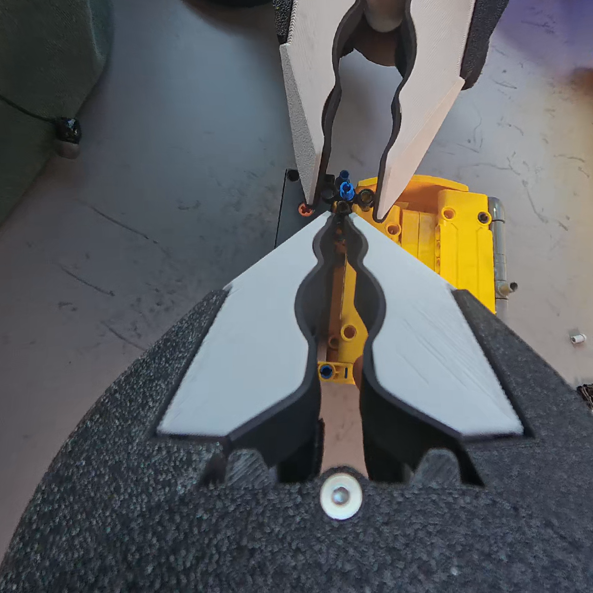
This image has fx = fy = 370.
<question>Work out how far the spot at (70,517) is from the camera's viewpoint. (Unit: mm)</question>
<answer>62</answer>
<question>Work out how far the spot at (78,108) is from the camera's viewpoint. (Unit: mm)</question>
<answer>239</answer>
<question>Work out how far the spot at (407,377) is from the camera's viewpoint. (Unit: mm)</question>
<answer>73</answer>
